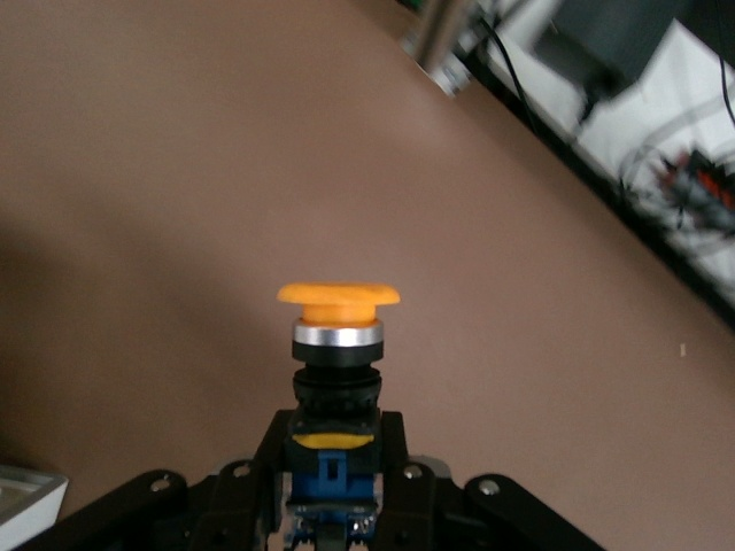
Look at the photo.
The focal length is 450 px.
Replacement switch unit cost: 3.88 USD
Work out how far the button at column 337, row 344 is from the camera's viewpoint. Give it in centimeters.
12.8cm

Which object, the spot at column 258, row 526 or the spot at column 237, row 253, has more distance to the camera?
the spot at column 237, row 253

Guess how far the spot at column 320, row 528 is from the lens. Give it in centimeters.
12.3cm

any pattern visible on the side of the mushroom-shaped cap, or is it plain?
The side of the cap looks plain, with no visible pattern.

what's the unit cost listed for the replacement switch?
The replacement switch is listed at 3.88 USD per unit.

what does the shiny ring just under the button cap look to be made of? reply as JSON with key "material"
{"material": "metal"}

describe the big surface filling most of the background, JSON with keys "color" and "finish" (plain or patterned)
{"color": "brown", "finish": "plain"}

